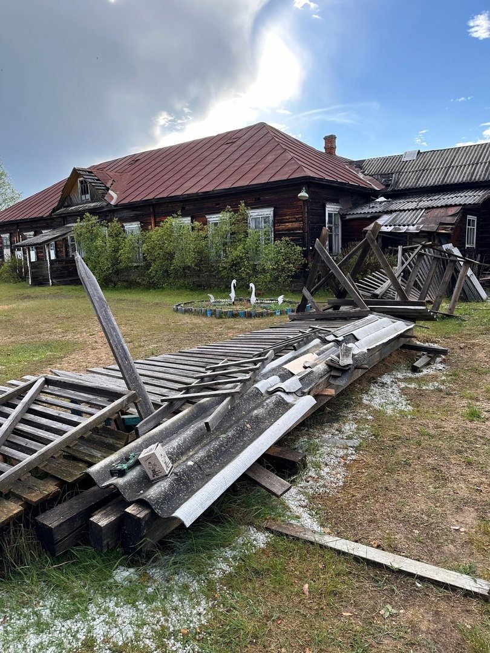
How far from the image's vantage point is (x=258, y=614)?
217cm

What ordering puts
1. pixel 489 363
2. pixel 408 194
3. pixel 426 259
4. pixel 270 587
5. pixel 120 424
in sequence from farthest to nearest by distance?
1. pixel 408 194
2. pixel 426 259
3. pixel 489 363
4. pixel 120 424
5. pixel 270 587

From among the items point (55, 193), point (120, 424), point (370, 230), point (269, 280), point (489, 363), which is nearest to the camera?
point (120, 424)

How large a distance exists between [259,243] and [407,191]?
726 centimetres

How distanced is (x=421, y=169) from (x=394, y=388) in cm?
1609

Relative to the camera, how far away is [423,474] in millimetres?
3398

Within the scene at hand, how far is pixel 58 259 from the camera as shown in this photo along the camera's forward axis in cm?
2058

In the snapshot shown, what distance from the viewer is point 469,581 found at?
2.29 metres

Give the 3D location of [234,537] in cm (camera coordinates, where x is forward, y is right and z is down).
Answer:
(272, -7, 130)

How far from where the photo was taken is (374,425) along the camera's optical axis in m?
4.32

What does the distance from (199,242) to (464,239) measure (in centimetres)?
930

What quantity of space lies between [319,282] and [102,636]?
7.03 metres

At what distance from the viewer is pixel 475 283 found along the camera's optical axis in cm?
1144

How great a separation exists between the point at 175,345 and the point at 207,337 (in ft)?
2.83

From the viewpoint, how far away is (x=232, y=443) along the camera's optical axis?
9.63ft

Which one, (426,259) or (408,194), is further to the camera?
(408,194)

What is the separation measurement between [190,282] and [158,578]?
48.2ft

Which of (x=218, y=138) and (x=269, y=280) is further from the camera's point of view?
(x=218, y=138)

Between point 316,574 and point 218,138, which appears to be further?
point 218,138

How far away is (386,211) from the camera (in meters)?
15.3

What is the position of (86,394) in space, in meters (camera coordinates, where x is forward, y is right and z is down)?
(3.69, -1.33, 0.57)

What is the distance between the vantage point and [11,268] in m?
23.0

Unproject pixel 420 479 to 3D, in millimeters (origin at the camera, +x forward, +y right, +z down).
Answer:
(3332, 1322, 1153)
